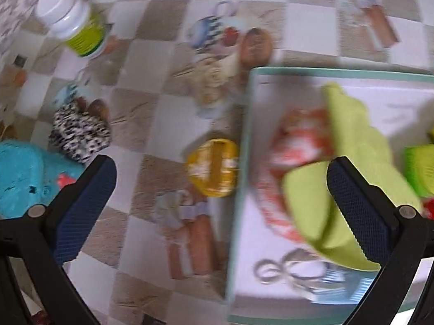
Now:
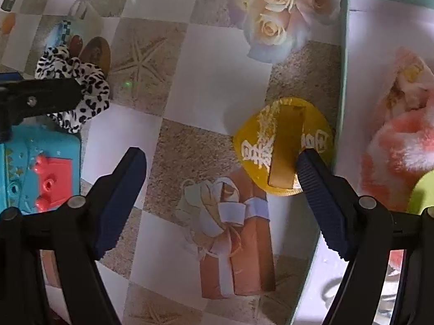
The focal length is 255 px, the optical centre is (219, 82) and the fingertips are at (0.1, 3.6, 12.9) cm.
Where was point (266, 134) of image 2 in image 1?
[205, 160]
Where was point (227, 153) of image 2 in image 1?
[184, 174]
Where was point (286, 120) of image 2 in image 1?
[217, 151]
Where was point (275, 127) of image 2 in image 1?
[210, 155]
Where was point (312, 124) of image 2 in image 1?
[232, 153]
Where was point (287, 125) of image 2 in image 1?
[218, 154]
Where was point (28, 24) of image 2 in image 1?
[40, 82]
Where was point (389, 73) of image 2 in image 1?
[279, 121]
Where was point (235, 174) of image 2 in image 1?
[189, 187]
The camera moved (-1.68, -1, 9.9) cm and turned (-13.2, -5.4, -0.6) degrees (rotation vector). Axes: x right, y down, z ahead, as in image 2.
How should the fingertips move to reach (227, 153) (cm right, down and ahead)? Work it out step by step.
In image 1: (184, 174)
Lens distortion: too large to triangulate
Depth by eye ≈ 14.7 cm
Right of the camera = (x − centre x) × depth / focal length = (227 − 219) × 14.7 / 255 = 0.5 cm
Down from the camera = (y − centre y) × depth / focal length = (153 − 82) × 14.7 / 255 = 4.1 cm
From the fingertips = (right, down, depth) − fingertips = (0.5, 4.1, 14.7) − (0.1, 3.6, 12.9) = (0.4, 0.5, 1.8) cm
Would closing now pinch that exact spot? no
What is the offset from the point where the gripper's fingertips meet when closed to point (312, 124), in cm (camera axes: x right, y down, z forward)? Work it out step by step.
In image 1: (232, 153)
Lens distortion: too large to triangulate
Depth by eye ≈ 12.0 cm
Right of the camera ≈ 4.6 cm
Down from the camera ≈ 2.1 cm
From the fingertips = (right, down, depth) − fingertips = (4.6, 2.1, 12.0) − (0.1, 3.6, 12.9) = (4.5, -1.5, -0.9) cm
Would closing now pinch that exact spot? maybe
